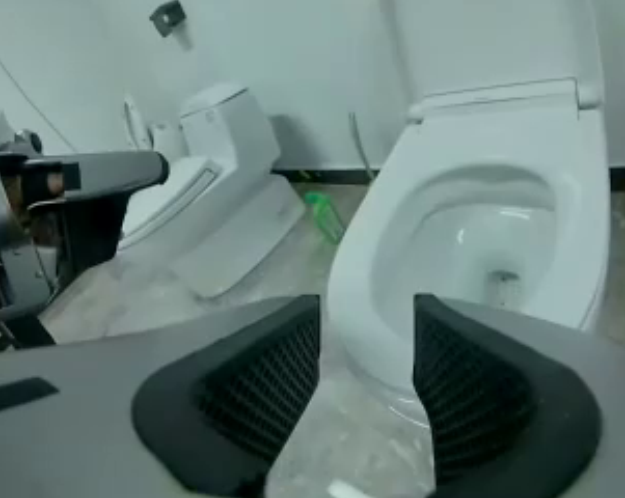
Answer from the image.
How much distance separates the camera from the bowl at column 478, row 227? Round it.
0.55 m.
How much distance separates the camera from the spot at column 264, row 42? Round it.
1.04 m.
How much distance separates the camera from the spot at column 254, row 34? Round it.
1.03 m.
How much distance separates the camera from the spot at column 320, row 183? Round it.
1.50 m.
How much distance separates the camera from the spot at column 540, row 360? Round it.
0.07 m.
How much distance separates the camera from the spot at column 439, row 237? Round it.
0.57 m.
